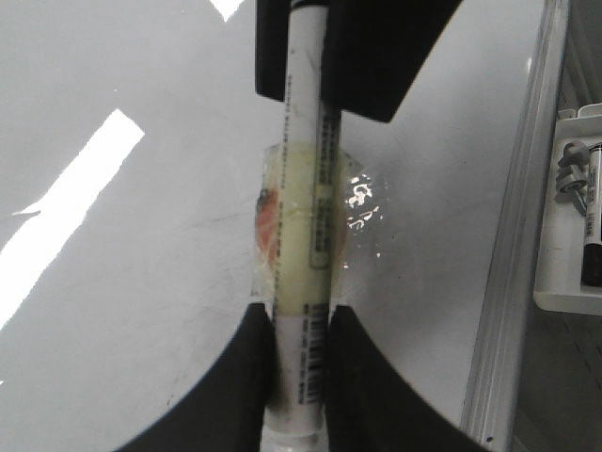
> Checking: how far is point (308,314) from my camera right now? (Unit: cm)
~11.0 centimeters
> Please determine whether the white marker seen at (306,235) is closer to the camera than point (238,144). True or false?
True
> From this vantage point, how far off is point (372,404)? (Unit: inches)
~2.9 inches
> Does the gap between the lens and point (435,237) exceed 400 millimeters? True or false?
False
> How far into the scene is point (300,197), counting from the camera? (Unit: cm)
~11.2 centimeters
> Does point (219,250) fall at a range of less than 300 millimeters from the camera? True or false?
True
